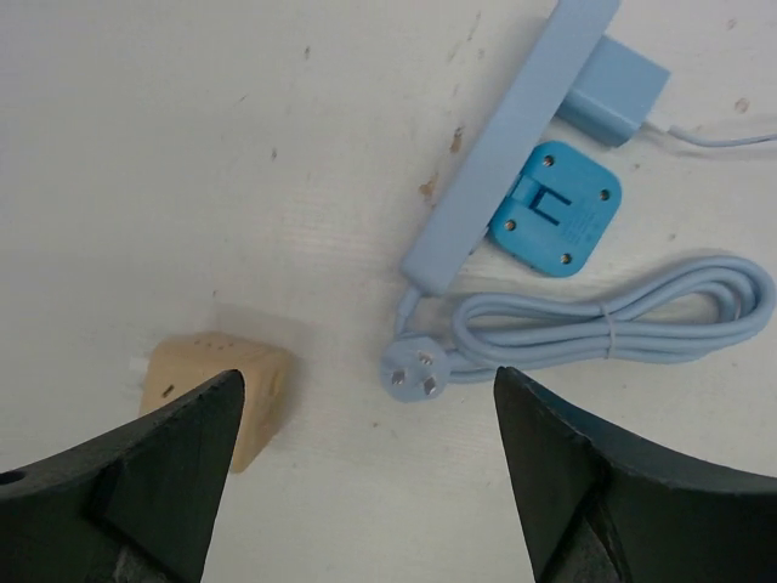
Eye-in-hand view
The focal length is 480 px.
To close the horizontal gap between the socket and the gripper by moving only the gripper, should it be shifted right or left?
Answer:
Right
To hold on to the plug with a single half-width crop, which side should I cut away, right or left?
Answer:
Left
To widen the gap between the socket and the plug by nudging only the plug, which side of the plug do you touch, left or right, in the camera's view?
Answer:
Left
